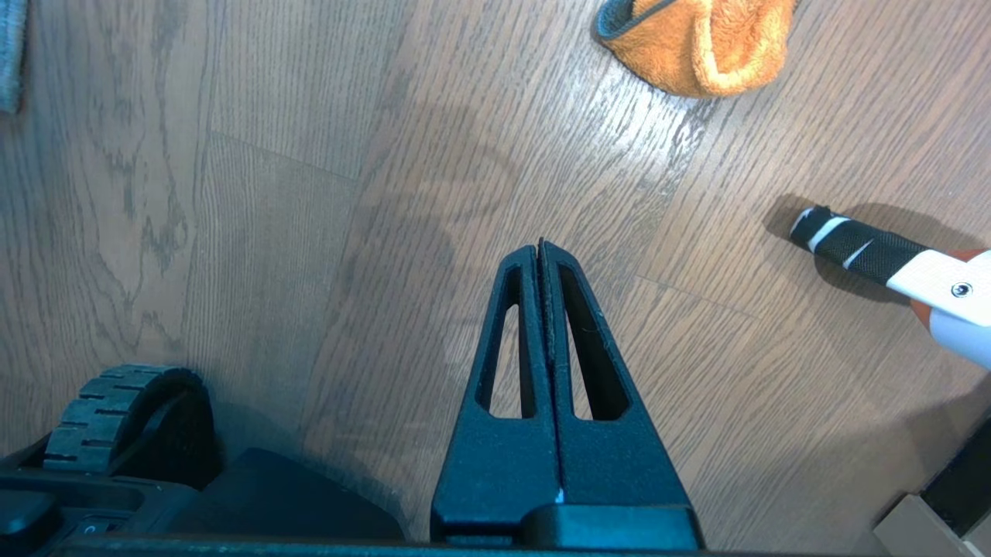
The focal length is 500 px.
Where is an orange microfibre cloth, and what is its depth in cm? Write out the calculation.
Location: (703, 47)
Opposite edges: (609, 48), (786, 48)
Size in the image = 786 - 609 = 177 px
True size ≈ 11.6 cm
Distance = focal length * true size / size in the image = 500 * 11.6 / 177 = 32.8 cm
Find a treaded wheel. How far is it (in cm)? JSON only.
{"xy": [104, 418], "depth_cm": 38.8}
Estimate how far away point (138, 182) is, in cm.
42.6
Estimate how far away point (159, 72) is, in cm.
39.3
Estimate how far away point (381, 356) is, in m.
0.474
